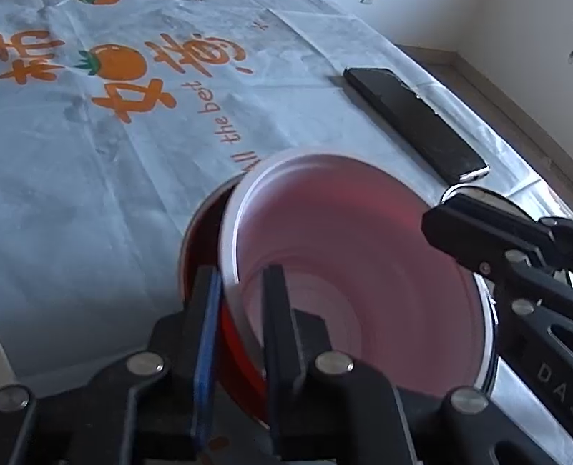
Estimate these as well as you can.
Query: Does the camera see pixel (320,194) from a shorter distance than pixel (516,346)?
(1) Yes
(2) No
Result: 2
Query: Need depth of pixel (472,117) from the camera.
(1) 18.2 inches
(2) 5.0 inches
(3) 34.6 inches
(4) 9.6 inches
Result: 1
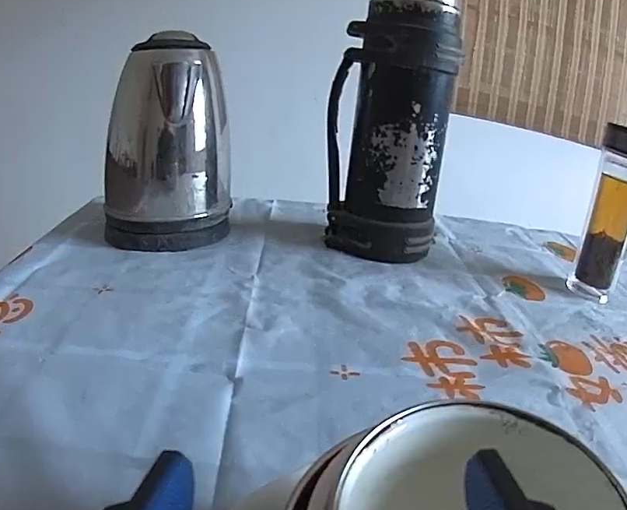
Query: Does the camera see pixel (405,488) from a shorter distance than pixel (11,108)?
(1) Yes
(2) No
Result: 1
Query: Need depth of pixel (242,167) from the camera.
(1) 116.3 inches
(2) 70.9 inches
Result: 2
